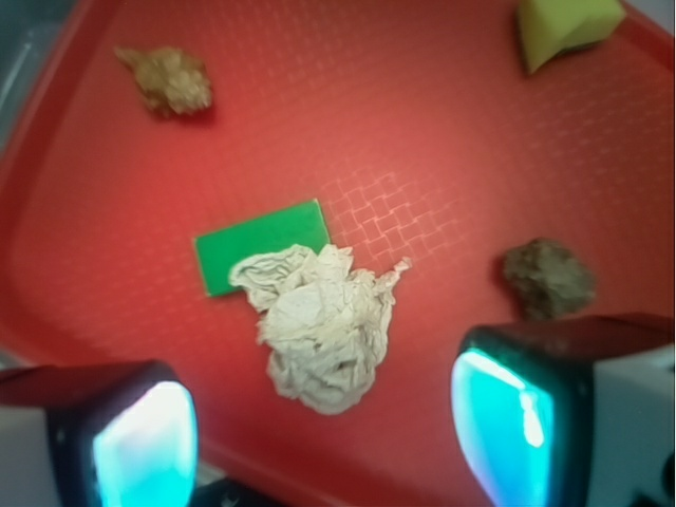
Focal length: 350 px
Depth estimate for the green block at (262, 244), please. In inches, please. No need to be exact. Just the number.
6
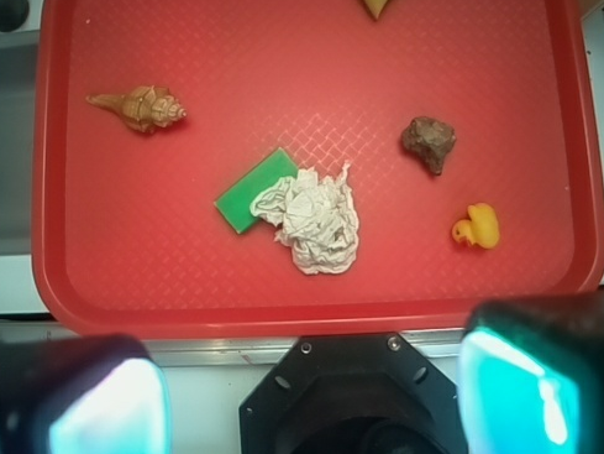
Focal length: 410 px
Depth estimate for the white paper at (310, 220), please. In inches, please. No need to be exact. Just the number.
10
